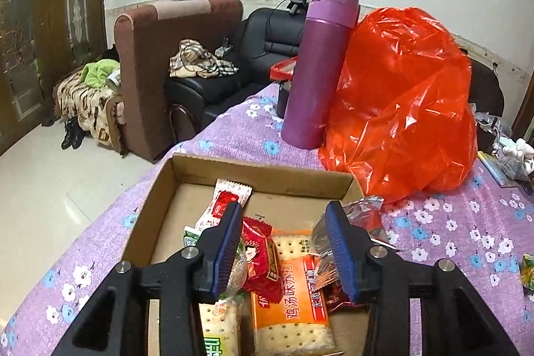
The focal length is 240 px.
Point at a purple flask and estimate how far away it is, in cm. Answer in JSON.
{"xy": [333, 13], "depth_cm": 24.9}
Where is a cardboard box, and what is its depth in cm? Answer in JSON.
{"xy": [290, 197], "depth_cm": 25.8}
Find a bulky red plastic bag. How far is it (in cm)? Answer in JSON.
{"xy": [400, 128], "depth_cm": 22.9}
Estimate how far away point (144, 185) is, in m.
0.23
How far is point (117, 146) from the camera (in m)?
1.29
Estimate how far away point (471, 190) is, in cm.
28.4
